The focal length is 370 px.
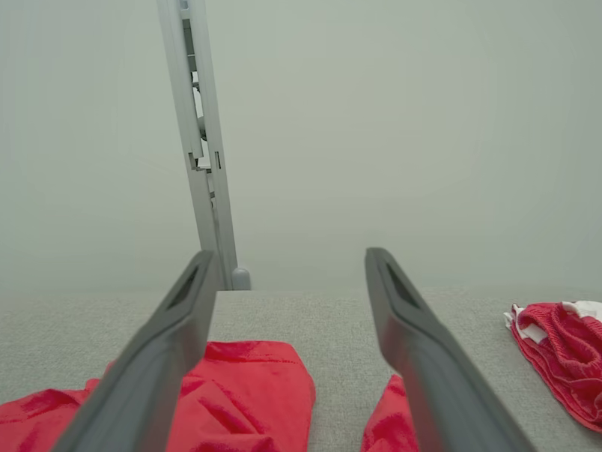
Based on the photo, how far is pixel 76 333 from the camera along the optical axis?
393 millimetres

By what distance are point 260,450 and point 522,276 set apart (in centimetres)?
75.7

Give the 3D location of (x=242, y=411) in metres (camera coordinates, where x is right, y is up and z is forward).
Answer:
(-0.038, -0.122, 0.240)

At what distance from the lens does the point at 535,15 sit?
635mm

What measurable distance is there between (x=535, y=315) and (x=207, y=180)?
0.604 metres

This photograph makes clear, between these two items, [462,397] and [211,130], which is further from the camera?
[211,130]

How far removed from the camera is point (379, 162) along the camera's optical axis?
0.727 metres

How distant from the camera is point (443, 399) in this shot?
2.61 inches

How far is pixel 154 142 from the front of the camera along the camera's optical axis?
0.726 meters

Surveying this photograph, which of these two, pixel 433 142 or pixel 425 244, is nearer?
pixel 433 142

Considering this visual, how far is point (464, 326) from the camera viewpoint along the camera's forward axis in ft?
1.259

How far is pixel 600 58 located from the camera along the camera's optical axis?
654mm

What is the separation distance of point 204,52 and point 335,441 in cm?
65.6

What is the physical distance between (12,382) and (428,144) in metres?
0.706

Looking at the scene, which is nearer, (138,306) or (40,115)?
(138,306)

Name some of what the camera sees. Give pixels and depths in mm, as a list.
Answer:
- garment (240,442): 210 mm

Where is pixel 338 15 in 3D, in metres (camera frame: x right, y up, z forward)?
(0.063, 0.362, 0.643)

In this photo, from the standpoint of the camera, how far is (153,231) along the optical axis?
0.792 meters
